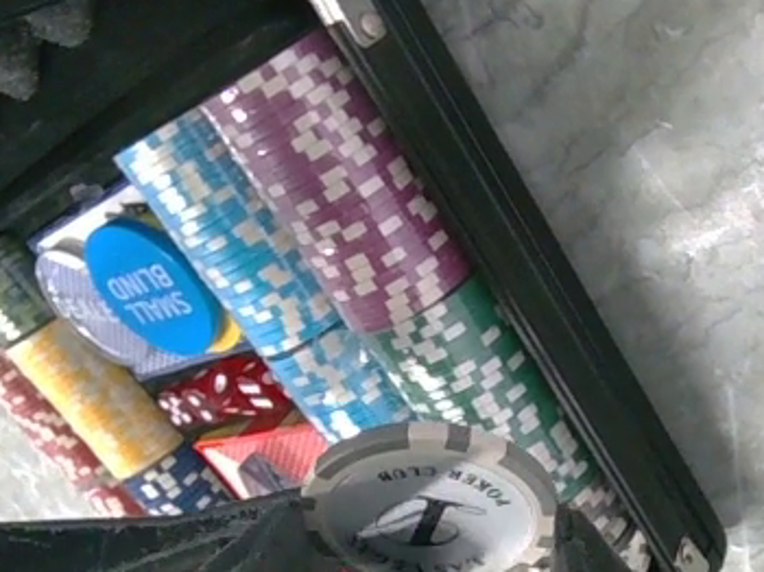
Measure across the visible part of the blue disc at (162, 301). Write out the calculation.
True span ≈ 4.8 cm
Edge pixels: (104, 225), (201, 352)
Span in the image = √((201 - 104)² + (352 - 225)²) = 160 px
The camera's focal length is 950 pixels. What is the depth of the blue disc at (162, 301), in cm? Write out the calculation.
Depth = focal length × true span / span in the image = 950 × 4.8 / 160 = 28.5 cm
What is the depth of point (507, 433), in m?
0.247
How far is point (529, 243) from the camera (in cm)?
23.7
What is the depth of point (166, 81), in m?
0.228
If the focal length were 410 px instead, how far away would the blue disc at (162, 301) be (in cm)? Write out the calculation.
Depth = focal length × true span / span in the image = 410 × 4.8 / 160 = 12.3 cm
